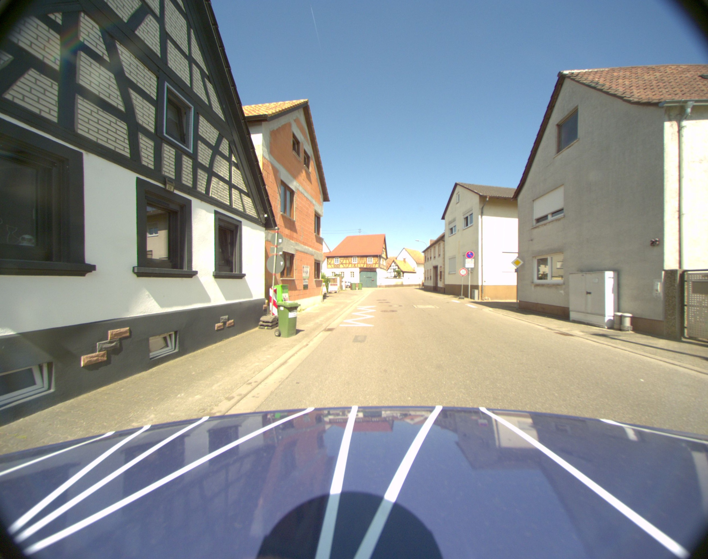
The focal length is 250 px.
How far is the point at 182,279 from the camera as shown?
4777 millimetres

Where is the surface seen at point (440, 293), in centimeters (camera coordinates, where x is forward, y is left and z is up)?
(2764, -948, -124)

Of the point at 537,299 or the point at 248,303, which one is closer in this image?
the point at 248,303

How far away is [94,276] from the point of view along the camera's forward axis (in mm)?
3405

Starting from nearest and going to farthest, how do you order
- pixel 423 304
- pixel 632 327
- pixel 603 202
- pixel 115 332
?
pixel 115 332, pixel 632 327, pixel 603 202, pixel 423 304

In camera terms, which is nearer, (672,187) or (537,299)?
(672,187)

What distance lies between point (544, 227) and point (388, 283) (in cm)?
3817

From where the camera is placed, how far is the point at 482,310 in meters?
13.7

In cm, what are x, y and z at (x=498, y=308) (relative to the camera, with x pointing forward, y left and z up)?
(1443, -829, -154)

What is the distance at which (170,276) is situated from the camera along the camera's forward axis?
4.72 metres

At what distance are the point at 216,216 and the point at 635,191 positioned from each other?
11224 mm

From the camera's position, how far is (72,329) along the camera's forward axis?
3.15 m

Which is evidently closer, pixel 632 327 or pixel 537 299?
pixel 632 327

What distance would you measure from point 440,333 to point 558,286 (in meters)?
6.48

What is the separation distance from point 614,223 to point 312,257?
491 inches

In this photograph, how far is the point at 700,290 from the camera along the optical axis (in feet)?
18.2

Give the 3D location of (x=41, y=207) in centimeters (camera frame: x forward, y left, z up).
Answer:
(292, 369, 87)

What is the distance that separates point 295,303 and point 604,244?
11802 millimetres

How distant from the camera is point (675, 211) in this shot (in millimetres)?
6229

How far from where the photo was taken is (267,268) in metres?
9.30

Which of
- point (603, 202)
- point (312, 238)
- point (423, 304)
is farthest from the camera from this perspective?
point (423, 304)

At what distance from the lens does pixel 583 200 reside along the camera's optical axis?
882 cm

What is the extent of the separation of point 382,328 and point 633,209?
26.2 ft
